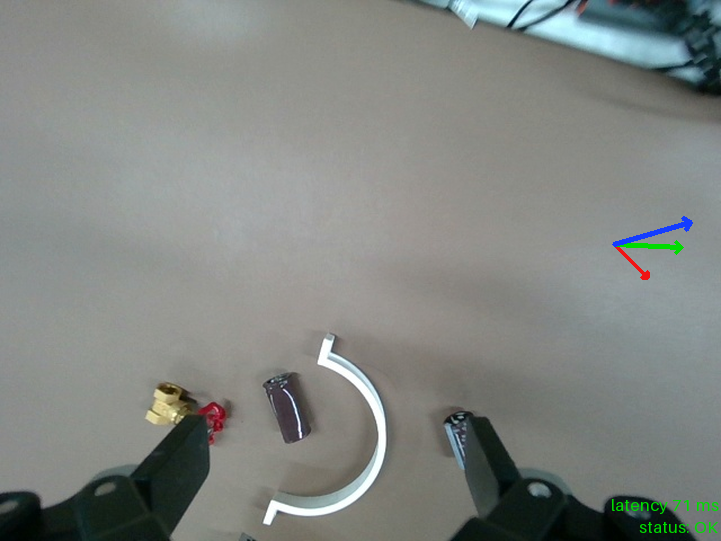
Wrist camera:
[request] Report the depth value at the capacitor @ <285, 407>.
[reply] 41.9 centimeters
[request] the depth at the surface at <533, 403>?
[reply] 43.2 centimeters
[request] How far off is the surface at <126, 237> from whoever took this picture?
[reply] 44.3 centimeters
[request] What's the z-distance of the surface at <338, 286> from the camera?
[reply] 43.5 centimeters
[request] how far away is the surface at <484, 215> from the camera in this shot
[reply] 42.3 centimeters
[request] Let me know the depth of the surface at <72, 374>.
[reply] 45.6 centimeters
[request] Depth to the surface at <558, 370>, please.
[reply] 42.9 centimeters
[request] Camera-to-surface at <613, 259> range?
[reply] 41.9 centimeters
